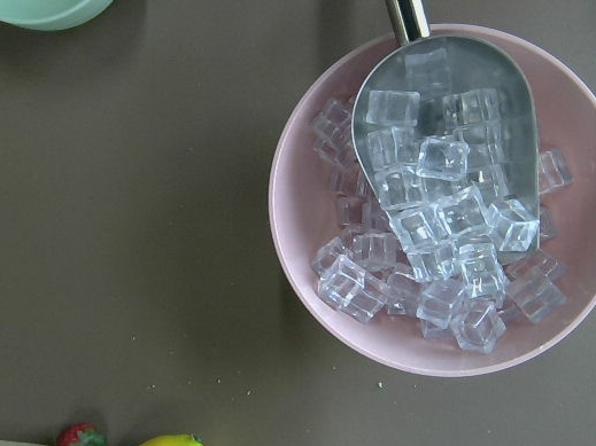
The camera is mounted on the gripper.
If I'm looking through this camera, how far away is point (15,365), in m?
That's 0.413 m.
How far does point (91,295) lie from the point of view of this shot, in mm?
It's about 411 mm away.
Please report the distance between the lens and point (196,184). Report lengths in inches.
It's about 16.1 in away.
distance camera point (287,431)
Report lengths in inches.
About 15.7 in from the camera.
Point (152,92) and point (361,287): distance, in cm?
Roughly 22.4 cm in a straight line.
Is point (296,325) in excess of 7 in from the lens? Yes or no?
yes
